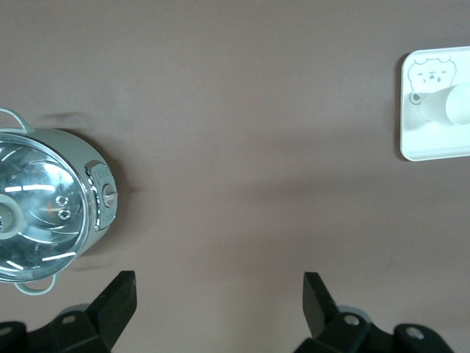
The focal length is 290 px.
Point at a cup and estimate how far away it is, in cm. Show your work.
Pixel: (446, 106)
Edges: (445, 89), (445, 123)
Size in the image = 123 - 89 = 34 px
Real size ≈ 6.3 cm
Distance from the camera = focal length × real size / size in the image = 290 × 6.3 / 34 = 53.7 cm
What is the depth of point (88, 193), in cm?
45.3
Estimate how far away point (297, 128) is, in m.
0.583
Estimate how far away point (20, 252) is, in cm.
48.5
